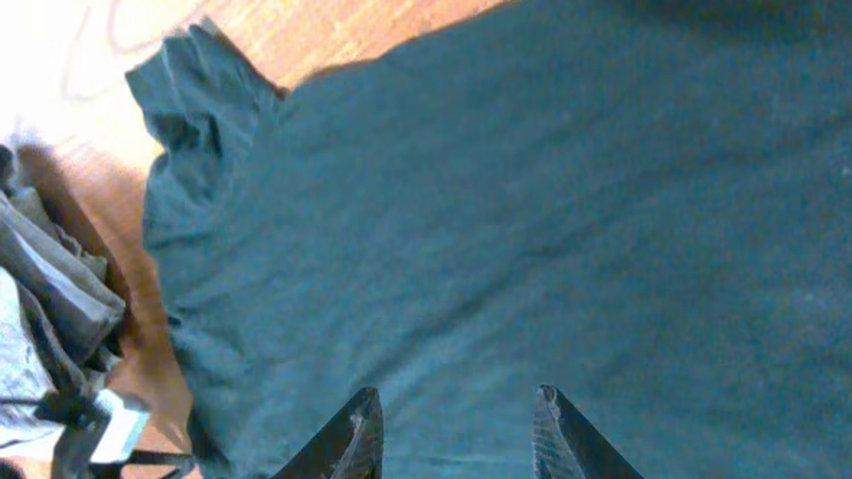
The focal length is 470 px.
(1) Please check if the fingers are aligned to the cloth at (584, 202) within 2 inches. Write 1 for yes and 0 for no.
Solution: 0
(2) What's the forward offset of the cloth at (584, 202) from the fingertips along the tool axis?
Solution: About 160 millimeters.
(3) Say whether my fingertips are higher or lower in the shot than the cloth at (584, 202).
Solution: Lower.
